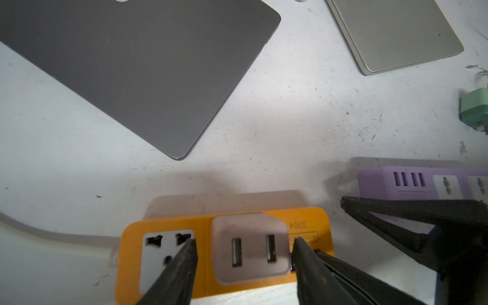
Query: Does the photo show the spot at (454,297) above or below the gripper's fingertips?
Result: below
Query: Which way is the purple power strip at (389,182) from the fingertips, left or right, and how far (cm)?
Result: 14.2 centimeters to the right
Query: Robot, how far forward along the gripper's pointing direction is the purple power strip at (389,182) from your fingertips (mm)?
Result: 72 millimeters
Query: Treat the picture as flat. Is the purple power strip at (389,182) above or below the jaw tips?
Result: above
